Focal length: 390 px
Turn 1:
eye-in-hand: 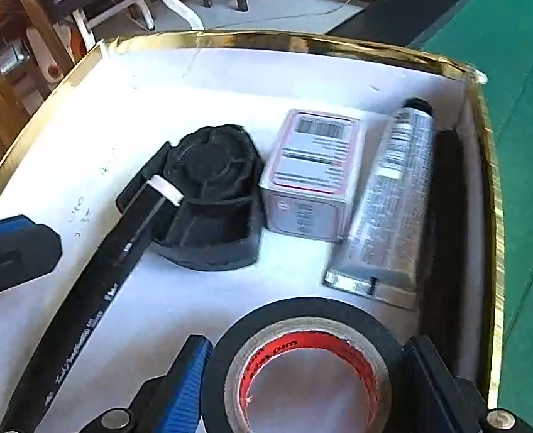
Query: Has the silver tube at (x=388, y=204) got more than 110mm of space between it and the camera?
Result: Yes
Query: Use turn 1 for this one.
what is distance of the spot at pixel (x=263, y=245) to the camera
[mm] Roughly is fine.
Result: 168mm.
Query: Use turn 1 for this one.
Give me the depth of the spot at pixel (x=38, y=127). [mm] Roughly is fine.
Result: Maybe 180mm.
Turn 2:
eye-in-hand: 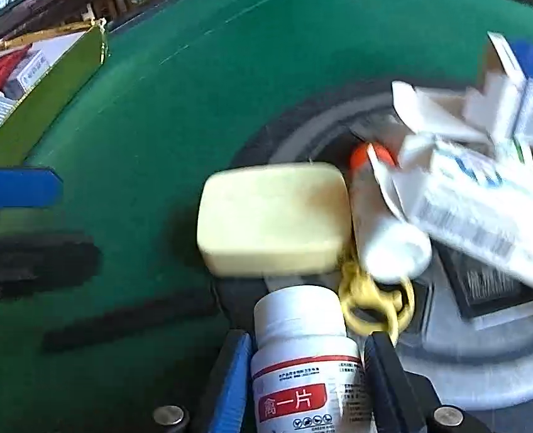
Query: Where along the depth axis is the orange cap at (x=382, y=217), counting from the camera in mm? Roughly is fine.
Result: Roughly 131mm from the viewpoint.
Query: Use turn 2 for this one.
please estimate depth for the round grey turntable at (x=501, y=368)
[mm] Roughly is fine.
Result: Looks like 120mm.
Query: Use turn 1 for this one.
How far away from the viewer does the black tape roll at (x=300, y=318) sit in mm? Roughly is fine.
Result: About 113mm.
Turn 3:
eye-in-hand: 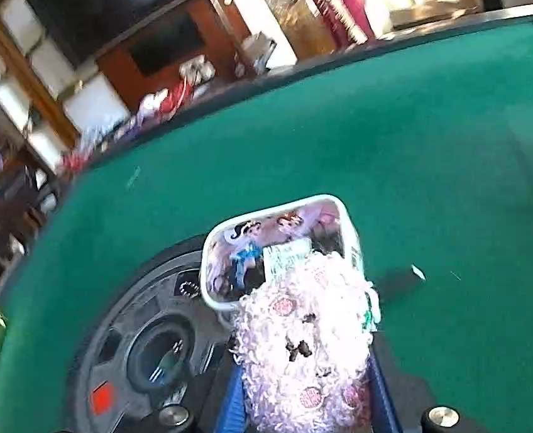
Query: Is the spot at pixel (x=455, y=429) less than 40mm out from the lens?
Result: No
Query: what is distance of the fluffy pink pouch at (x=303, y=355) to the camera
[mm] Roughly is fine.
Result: Roughly 92mm.
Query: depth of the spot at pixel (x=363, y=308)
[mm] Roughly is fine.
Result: That's 97mm.
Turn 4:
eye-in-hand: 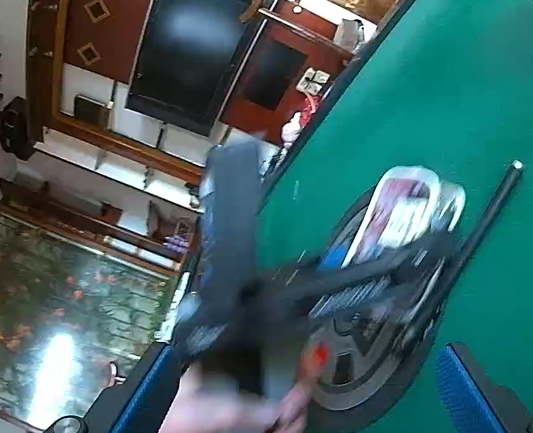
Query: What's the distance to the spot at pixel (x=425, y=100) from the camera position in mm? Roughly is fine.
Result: Somewhere near 318mm.
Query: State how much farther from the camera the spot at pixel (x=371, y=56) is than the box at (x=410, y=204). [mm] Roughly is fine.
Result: 274mm farther.
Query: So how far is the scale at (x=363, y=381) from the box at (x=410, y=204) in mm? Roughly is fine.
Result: 128mm or so.
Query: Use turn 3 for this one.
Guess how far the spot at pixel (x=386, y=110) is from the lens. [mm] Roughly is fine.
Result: I'd say 350mm.
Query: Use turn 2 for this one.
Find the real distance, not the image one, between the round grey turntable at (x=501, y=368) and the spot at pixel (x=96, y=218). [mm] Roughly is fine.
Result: About 213mm, straight-line.
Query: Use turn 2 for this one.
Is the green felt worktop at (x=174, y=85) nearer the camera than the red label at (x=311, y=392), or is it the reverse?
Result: The red label, it seems.
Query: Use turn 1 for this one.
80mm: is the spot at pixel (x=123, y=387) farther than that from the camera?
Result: Yes
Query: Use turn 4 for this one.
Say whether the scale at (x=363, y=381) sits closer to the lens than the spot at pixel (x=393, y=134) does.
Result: Yes
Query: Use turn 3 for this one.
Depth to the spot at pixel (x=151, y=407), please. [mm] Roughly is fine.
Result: Around 230mm.
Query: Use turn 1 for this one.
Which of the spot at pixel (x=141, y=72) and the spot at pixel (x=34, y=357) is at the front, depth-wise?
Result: It looks like the spot at pixel (x=34, y=357) is nearer.
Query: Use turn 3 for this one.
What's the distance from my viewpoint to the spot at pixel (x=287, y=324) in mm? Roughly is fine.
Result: Close to 97mm.
